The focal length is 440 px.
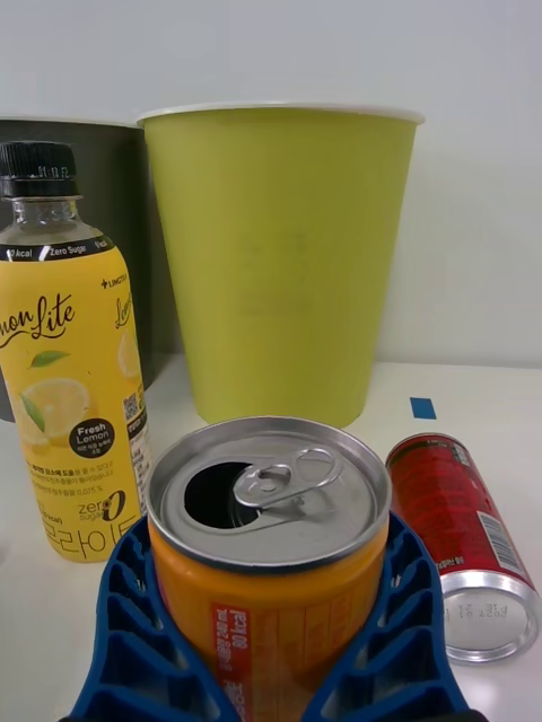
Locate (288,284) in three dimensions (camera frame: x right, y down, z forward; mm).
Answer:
(12, -50, 290)

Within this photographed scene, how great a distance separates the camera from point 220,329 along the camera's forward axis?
317 millimetres

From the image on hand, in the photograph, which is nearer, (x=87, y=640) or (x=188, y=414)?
(x=87, y=640)

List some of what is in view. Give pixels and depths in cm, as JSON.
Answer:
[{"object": "red can", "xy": [463, 536], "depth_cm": 18.7}]

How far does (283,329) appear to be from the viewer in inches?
12.02

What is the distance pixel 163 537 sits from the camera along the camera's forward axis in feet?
0.297

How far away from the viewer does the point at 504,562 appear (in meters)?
0.174

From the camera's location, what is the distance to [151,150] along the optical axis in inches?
11.54

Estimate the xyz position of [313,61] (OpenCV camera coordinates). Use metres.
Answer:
(0.038, -0.261, 0.380)

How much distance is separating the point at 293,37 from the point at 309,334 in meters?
0.266

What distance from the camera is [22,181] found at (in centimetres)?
17.6

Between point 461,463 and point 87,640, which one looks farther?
point 461,463

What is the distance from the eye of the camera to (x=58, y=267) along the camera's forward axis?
0.180 m

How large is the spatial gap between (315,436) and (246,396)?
21.3cm

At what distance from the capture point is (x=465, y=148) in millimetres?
398

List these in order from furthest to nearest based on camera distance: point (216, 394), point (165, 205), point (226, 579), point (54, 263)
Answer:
point (216, 394)
point (165, 205)
point (54, 263)
point (226, 579)

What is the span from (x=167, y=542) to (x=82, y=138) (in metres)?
0.292

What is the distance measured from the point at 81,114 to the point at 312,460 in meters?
0.442
